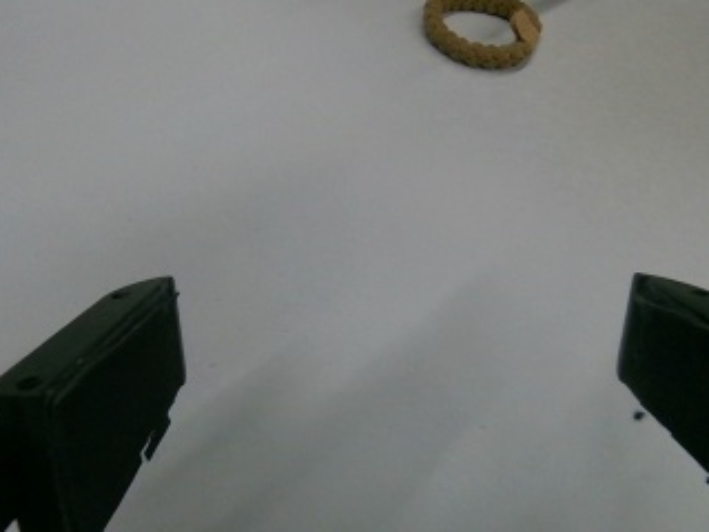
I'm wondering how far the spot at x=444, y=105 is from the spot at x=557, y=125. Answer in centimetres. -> 4.6 cm
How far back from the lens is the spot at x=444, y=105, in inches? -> 7.7 in
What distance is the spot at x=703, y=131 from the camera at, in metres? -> 0.199 m
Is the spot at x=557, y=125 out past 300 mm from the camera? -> nope
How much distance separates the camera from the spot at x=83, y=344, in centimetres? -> 6.6 cm
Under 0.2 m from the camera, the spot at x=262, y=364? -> yep
